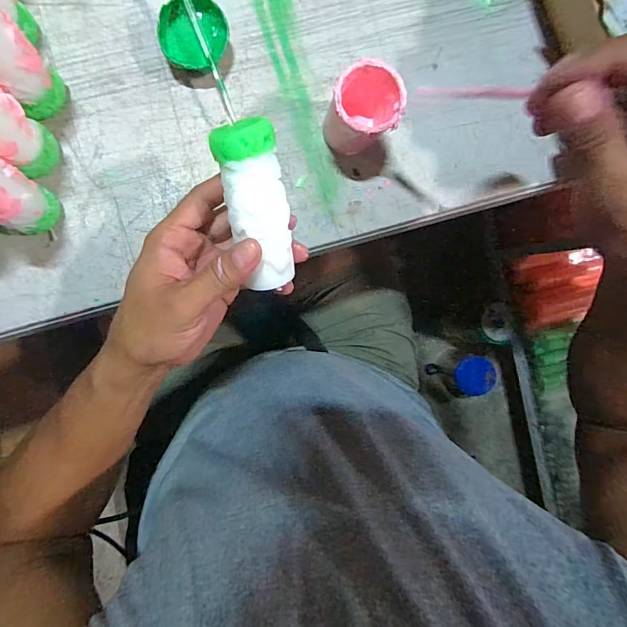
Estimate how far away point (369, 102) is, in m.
0.29
